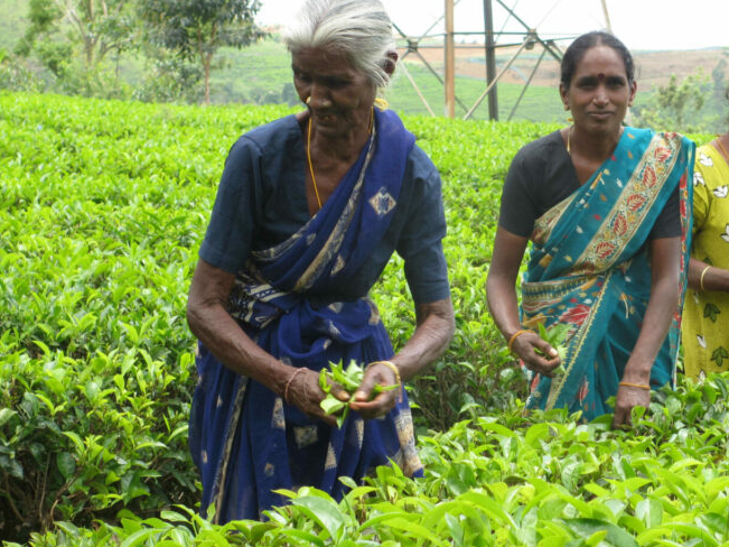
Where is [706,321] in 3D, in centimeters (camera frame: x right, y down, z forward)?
(137, 19, 429)

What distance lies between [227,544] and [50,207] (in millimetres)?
4450

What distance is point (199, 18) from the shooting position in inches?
1034

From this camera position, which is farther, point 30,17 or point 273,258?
point 30,17

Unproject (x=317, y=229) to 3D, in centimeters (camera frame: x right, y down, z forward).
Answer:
(-12, -11, 255)

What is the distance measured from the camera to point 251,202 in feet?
8.43

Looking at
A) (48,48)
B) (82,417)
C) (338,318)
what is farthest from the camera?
(48,48)

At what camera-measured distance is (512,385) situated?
15.1 feet

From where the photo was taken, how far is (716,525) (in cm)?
186

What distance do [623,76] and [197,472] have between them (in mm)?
1913

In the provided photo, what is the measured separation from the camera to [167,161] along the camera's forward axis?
26.0 feet

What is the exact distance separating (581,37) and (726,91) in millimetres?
1218

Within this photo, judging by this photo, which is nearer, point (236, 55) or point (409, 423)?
point (409, 423)

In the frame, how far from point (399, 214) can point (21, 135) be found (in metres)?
7.16

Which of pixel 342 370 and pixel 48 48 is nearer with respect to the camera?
pixel 342 370

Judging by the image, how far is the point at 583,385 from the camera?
3.50 metres

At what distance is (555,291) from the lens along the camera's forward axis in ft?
11.8

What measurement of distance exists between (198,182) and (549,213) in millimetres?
4230

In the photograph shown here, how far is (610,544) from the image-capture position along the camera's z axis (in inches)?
67.2

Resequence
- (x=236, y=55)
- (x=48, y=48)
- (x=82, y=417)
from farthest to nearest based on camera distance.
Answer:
(x=236, y=55) > (x=48, y=48) > (x=82, y=417)

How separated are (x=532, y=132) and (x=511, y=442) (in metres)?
11.8

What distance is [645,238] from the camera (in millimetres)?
3501

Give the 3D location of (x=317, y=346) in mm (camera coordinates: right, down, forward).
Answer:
(-118, 183, 2594)
